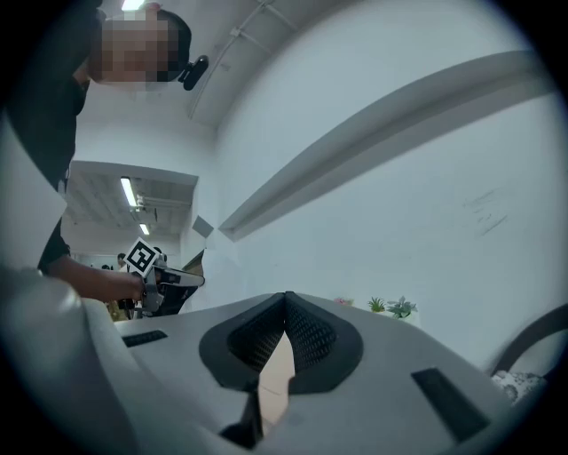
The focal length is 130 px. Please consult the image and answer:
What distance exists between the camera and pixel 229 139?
121.8cm

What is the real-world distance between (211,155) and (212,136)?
39.8 cm

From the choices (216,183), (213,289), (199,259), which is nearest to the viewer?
(213,289)

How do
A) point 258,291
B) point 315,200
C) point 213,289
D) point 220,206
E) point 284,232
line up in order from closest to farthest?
point 213,289 < point 315,200 < point 284,232 < point 258,291 < point 220,206

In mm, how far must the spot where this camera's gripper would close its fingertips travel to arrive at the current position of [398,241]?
516

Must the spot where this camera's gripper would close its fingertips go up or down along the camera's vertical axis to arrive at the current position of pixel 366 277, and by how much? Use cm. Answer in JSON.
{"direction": "down", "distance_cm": 15.3}

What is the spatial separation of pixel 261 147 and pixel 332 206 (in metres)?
0.575

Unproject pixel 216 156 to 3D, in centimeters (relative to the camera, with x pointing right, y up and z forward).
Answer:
(-85.3, 87.1, 146.3)

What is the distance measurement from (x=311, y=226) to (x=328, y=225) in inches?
3.96

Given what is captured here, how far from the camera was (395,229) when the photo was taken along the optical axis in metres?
0.414

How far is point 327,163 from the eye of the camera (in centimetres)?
62.6

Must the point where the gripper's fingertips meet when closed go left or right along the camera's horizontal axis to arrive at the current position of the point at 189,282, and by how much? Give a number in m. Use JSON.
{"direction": "left", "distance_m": 0.221}

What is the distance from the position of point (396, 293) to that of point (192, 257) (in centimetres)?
324.5

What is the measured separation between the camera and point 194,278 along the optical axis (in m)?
0.279

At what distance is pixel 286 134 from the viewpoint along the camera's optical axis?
2.016ft

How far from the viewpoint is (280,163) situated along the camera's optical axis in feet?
2.077

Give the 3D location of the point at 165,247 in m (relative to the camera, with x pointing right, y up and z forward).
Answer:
(-5.151, -0.901, 4.616)

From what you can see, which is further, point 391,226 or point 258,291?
point 258,291

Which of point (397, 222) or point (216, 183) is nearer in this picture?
point (397, 222)

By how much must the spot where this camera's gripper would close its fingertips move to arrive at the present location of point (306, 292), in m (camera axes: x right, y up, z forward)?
(0.121, -0.301, 0.564)

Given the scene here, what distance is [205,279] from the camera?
0.302 metres

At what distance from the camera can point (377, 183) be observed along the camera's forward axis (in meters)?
0.463

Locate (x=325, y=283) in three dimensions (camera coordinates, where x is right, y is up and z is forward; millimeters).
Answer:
(193, -277, 605)

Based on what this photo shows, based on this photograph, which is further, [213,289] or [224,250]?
[224,250]

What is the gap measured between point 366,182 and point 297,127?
41.1 cm

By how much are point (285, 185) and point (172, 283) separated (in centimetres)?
70.2

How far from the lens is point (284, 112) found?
63.3 cm
